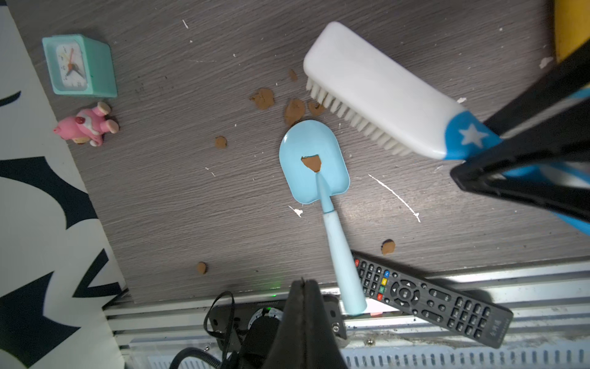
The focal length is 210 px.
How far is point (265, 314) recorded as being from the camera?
0.920 ft

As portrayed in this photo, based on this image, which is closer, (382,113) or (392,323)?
(382,113)

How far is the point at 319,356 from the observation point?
5.6 cm

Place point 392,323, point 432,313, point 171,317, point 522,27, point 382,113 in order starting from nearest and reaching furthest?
point 382,113 → point 522,27 → point 432,313 → point 392,323 → point 171,317

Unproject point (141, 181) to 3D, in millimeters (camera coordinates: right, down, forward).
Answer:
(-224, 4, 288)

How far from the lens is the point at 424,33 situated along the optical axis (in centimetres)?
19.8

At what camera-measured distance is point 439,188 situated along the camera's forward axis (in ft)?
0.74

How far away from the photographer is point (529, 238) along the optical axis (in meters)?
0.22

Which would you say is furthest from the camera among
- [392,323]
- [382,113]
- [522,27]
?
[392,323]

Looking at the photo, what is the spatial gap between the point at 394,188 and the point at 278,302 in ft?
0.69

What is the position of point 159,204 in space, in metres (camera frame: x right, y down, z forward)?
(-0.201, 0.035, 0.291)

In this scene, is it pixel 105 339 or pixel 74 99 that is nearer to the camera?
pixel 74 99

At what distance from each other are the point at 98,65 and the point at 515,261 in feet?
1.72

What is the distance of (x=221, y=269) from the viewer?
29.6 cm

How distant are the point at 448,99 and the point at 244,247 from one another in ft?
0.87

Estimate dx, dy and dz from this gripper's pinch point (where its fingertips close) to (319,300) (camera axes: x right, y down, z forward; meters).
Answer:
(0.007, -0.007, -0.017)

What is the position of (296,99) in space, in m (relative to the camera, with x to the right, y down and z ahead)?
(-0.004, -0.081, 0.229)

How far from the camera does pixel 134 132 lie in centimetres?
27.5

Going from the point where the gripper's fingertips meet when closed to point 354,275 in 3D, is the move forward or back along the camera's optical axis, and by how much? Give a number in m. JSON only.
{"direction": "forward", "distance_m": 0.139}

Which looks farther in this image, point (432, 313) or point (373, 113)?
point (432, 313)

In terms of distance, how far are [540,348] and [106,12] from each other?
2.076 feet

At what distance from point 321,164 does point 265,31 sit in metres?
0.15

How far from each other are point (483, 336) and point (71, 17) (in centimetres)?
60.1

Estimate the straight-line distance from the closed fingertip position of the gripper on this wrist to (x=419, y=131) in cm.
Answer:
9.7

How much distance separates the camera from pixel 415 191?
230 millimetres

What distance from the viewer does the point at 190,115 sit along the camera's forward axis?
0.26 m

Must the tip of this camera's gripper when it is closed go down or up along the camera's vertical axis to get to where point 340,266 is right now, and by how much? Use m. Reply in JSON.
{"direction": "down", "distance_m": 0.044}
